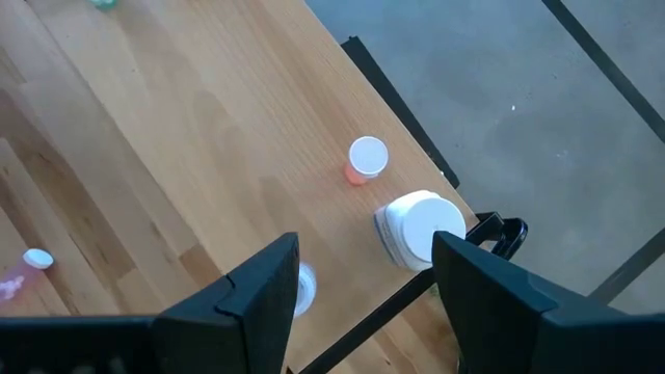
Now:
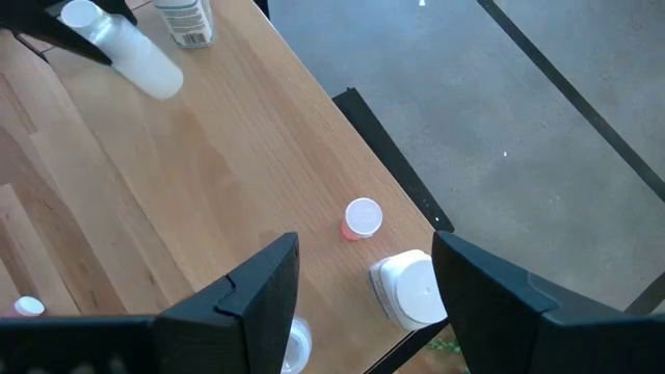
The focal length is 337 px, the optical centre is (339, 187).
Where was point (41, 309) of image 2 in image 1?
[50, 261]
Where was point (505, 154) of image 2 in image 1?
[513, 108]
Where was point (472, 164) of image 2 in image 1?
[479, 119]
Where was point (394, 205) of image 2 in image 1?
[400, 148]
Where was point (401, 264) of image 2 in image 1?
[407, 203]
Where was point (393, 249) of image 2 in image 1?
[398, 191]
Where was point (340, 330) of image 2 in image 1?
[345, 274]
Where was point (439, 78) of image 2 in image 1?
[446, 27]
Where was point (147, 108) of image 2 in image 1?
[135, 49]
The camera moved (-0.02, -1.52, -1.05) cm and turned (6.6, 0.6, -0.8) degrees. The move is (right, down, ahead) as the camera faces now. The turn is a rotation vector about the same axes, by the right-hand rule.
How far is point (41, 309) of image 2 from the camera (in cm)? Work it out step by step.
Same point in image 1: (50, 261)
Lens distortion: small
Corrected for the turn = (50, 261) rotated by (-6.6, -0.6, 0.8) degrees = (33, 300)
Parallax in y = 300 - 309 = -9 px, too small to triangulate
Depth ≈ 38.3 cm
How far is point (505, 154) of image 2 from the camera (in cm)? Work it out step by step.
Same point in image 1: (513, 108)
Lens distortion: small
Corrected for the turn = (513, 108) rotated by (-6.6, -0.6, 0.8) degrees = (506, 151)
Parallax in y = 151 - 154 = -3 px, too small to triangulate
Depth ≈ 140.5 cm
